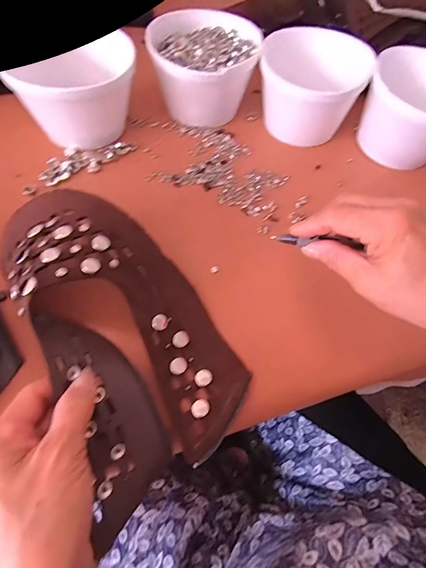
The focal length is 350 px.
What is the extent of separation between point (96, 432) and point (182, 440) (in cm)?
5.7

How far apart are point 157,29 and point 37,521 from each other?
17.77 inches

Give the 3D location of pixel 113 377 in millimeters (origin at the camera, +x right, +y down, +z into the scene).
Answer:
(-67, 63, 237)

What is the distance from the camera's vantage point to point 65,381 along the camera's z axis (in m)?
0.218

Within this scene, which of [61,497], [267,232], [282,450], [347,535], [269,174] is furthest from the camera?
[282,450]

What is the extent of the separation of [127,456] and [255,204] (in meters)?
0.261

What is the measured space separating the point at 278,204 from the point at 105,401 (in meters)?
0.256

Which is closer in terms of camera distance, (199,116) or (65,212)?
(65,212)

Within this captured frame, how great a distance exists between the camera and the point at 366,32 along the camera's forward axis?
467 mm

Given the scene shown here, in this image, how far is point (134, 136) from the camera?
0.411 metres

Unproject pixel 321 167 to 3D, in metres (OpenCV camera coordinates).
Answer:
(0.126, -0.136, 0.407)

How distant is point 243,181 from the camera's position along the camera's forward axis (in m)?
0.381

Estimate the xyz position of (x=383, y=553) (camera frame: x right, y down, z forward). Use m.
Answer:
(0.113, 0.178, 0.231)

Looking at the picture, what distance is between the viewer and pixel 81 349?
0.238 meters

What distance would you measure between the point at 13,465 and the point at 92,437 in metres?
0.048

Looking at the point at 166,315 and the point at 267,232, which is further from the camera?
the point at 267,232

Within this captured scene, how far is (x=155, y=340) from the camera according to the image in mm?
264

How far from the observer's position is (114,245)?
0.273 meters

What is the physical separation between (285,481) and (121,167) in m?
0.404

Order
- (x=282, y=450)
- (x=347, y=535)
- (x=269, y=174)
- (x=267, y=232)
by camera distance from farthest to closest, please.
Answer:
(x=282, y=450) → (x=269, y=174) → (x=267, y=232) → (x=347, y=535)

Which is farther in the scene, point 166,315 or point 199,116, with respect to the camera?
point 199,116

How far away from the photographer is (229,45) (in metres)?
0.406

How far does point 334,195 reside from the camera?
38.3cm
